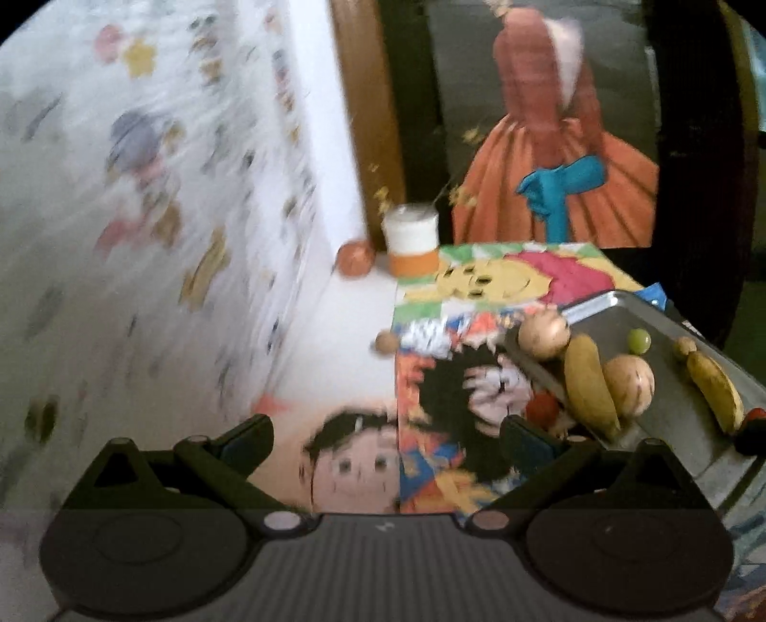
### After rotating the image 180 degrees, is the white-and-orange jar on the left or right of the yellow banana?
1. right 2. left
1.

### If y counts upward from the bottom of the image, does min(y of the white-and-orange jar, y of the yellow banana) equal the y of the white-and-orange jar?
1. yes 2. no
2.

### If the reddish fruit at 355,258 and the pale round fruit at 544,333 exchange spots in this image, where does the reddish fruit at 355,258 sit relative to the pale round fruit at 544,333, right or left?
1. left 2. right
2.

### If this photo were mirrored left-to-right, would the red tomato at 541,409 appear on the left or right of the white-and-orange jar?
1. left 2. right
1.

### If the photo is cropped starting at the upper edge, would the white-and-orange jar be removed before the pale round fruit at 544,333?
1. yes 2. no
1.

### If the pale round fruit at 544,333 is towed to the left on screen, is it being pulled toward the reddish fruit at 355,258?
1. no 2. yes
2.

